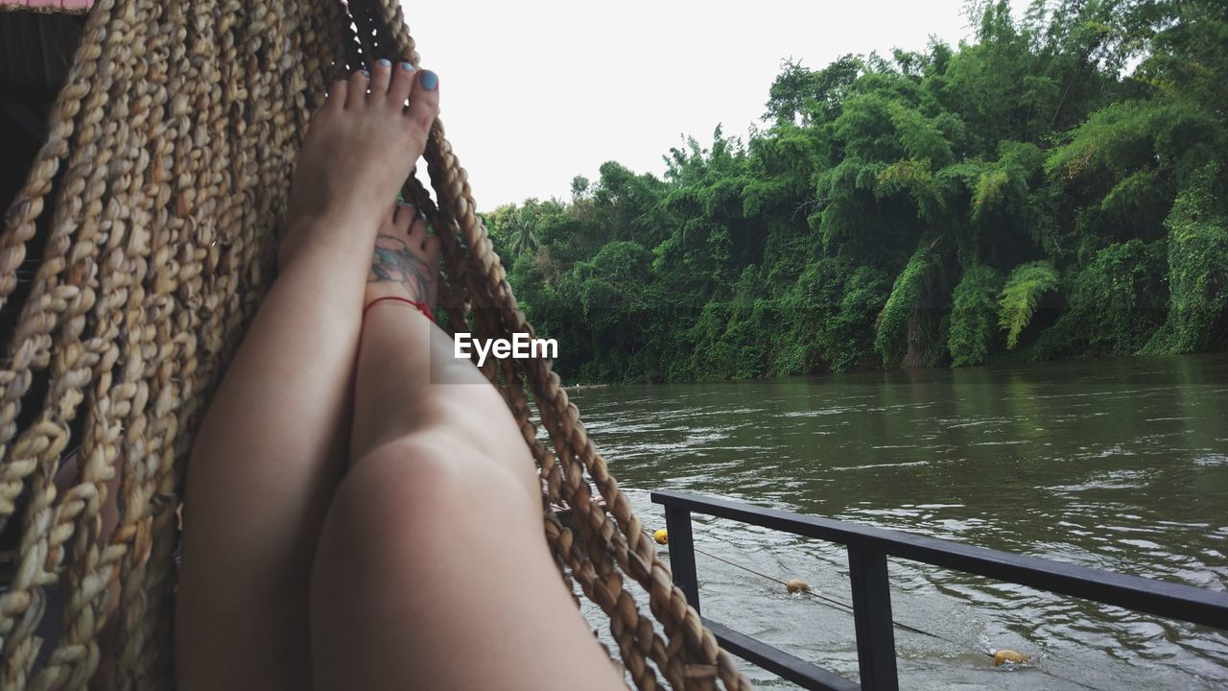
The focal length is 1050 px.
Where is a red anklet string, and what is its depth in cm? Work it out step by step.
Pixel: (404, 300)
Endpoints: (367, 302), (430, 309)
Apparent size = √((430 − 367)² + (309 − 302)²) = 63 px
Actual size ≈ 7.0 cm
Distance from the camera = focal length × actual size / apparent size = 1050 × 7.0 / 63 = 116.7 cm
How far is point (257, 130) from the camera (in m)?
1.22
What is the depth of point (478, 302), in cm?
129.4
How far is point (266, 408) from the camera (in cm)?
90.8
